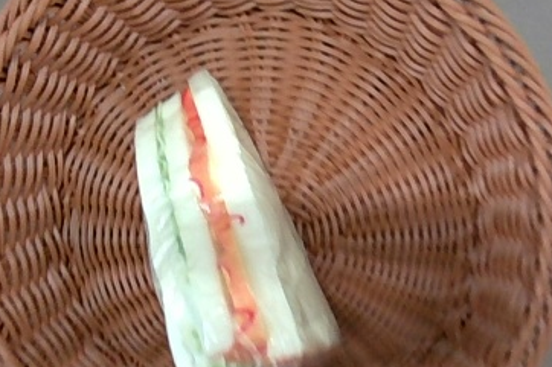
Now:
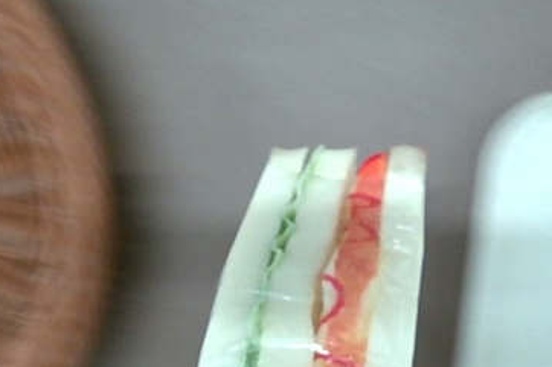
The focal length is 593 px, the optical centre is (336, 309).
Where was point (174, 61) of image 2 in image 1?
out of view
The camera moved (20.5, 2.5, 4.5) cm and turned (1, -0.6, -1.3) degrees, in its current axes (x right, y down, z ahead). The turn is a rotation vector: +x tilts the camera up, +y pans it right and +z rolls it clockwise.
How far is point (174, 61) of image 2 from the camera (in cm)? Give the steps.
Match in image 1: out of view, so can't triangulate
Estimated depth ≈ 26.5 cm
